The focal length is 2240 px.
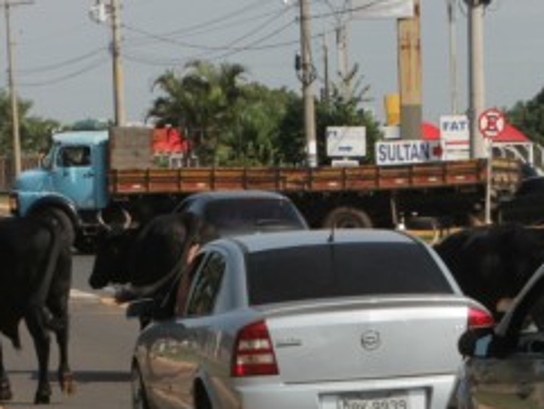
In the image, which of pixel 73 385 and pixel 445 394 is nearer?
pixel 445 394

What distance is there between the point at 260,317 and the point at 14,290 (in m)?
6.87

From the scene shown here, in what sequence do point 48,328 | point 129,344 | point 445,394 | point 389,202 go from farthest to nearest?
1. point 389,202
2. point 129,344
3. point 48,328
4. point 445,394

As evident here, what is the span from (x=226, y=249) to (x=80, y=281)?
93.5ft

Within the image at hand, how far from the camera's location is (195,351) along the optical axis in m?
15.6

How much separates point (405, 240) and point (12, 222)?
6477 millimetres

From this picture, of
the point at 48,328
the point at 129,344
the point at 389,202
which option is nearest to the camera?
the point at 48,328

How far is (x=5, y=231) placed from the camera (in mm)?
21094

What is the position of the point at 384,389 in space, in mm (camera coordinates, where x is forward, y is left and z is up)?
(14514, -731, -1199)

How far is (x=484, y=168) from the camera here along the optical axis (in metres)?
55.3

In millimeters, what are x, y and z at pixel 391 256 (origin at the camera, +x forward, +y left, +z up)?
(15649, -835, -362)

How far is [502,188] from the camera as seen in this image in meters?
56.7

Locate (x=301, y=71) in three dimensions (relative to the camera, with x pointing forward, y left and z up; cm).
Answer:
(6975, -91, 414)

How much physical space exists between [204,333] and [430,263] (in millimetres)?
1651

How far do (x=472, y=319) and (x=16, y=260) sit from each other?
726 centimetres

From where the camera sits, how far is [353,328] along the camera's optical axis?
14.5m

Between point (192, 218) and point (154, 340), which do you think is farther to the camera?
point (192, 218)

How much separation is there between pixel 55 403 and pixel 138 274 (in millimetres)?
2871

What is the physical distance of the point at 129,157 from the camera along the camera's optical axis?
61785 millimetres

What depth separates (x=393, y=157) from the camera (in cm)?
6557

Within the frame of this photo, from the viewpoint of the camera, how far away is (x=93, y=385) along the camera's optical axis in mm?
23054

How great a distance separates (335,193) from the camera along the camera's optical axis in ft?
182
